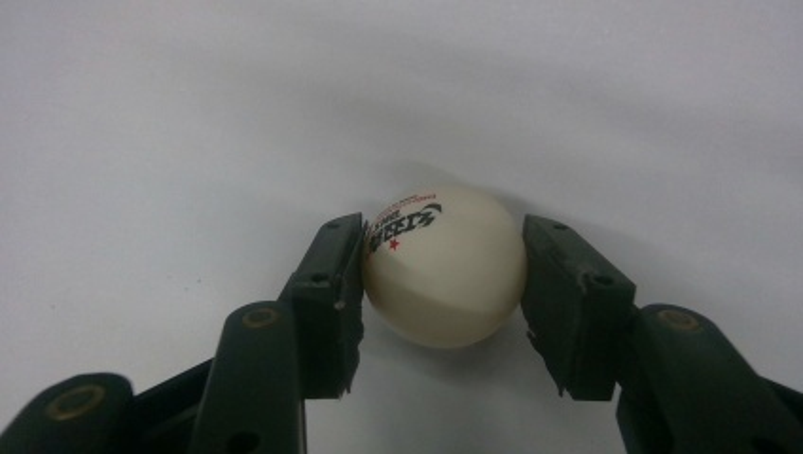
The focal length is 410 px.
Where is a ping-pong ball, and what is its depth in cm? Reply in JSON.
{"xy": [444, 256], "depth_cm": 7.5}
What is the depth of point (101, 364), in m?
0.124
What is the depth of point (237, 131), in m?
0.137
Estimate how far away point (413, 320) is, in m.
0.079
